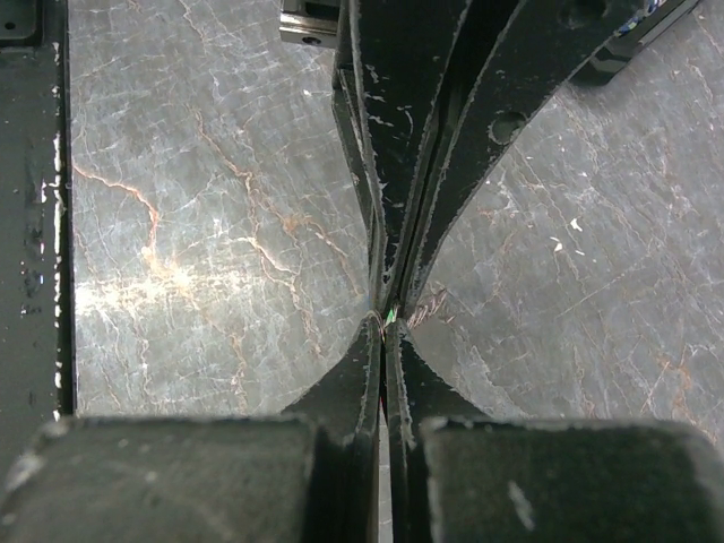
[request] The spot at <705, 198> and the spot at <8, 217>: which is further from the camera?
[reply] the spot at <705, 198>
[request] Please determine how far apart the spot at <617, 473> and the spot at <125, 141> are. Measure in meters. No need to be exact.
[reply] 0.37 metres
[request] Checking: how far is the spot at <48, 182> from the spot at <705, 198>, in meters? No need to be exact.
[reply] 0.49 metres
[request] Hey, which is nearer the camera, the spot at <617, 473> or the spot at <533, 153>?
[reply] the spot at <617, 473>
